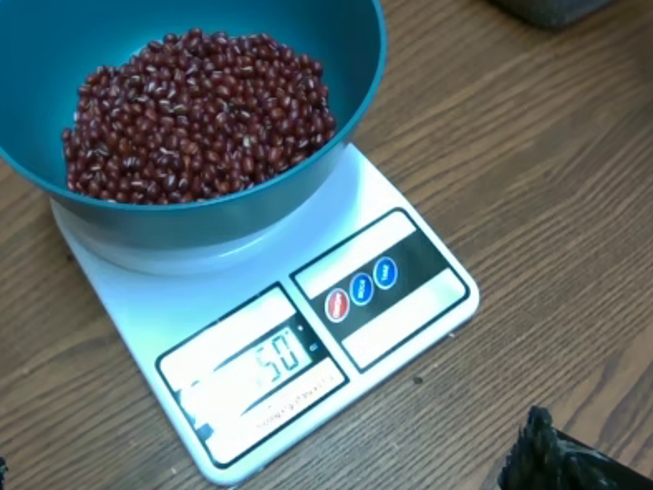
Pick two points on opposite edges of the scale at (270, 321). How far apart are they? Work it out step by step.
Physical size ≈ 15.1 cm
Edges: (130, 352), (397, 192)
Size in the image = sqrt((397 - 130)^2 + (352 - 192)^2) = 311 px
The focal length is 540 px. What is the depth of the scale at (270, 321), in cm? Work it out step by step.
Distance from the camera = focal length * physical size / size in the image = 540 * 15.1 / 311 = 26.2 cm
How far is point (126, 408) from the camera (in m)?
0.250
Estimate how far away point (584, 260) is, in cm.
27.6
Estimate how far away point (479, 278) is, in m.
0.274
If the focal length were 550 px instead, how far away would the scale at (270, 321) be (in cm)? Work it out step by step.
Distance from the camera = focal length * physical size / size in the image = 550 * 15.1 / 311 = 26.7 cm
